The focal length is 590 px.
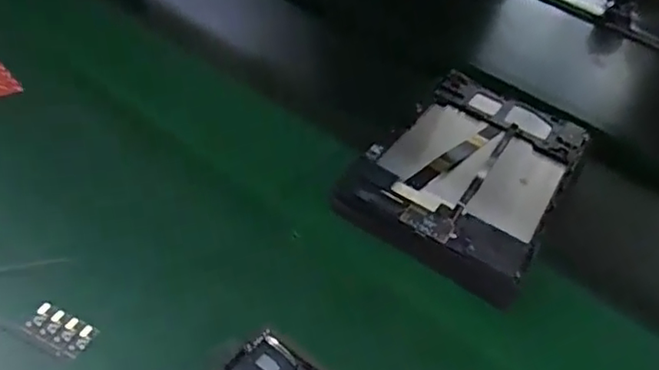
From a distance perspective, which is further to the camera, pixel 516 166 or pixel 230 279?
pixel 516 166

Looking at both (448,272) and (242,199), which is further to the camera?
(242,199)

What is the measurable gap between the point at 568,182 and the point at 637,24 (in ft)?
1.756

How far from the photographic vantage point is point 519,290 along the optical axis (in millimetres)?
413

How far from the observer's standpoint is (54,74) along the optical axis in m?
0.684

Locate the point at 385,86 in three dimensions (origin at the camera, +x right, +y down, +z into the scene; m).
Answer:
(0.105, -0.187, 1.119)

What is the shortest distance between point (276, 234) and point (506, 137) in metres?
0.240

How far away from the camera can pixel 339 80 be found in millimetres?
1085

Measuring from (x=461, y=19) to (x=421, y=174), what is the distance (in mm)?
726

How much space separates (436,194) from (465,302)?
3.78 inches

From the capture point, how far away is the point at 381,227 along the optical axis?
43.6 centimetres

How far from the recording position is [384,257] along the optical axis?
432 millimetres

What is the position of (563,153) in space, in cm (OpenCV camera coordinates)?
(21.1, -2.8, 53.5)

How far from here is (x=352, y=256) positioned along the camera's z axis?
43.5 cm

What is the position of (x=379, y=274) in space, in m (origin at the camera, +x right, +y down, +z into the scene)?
(0.036, 0.064, 0.426)

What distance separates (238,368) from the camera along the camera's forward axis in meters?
0.315

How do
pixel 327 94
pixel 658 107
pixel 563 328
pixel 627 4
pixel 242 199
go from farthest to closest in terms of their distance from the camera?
1. pixel 658 107
2. pixel 327 94
3. pixel 627 4
4. pixel 242 199
5. pixel 563 328

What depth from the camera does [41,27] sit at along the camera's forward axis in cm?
64.1

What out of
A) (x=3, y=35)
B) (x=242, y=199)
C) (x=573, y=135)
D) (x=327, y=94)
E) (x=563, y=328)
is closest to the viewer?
(x=563, y=328)

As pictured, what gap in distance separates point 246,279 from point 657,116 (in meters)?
1.130

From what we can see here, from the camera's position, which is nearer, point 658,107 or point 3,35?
point 3,35

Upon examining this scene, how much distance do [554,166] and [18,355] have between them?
438mm

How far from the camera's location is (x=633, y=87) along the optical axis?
122.4cm
